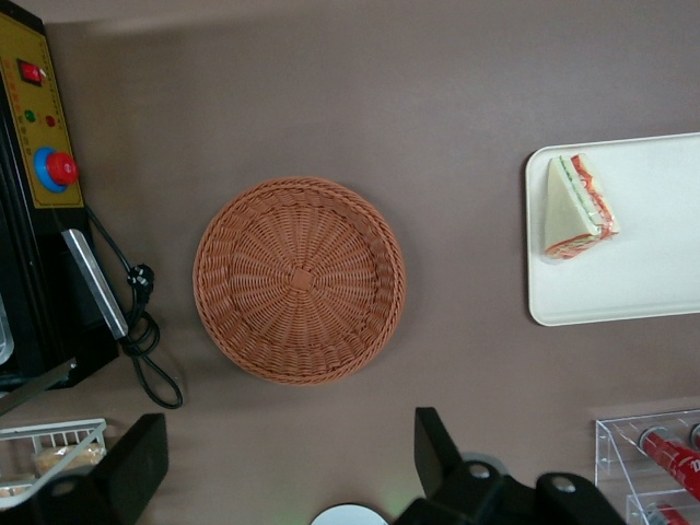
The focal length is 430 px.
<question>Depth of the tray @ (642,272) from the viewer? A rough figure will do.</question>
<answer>Around 64 centimetres</answer>
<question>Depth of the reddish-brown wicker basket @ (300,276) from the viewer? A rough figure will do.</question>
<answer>Around 63 centimetres</answer>
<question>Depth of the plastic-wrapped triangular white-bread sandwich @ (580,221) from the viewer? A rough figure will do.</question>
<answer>Around 55 centimetres</answer>
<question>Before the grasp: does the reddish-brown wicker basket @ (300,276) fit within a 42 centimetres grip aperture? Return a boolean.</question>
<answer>True</answer>
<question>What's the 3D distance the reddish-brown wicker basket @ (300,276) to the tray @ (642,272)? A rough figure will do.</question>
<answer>Around 52 centimetres</answer>
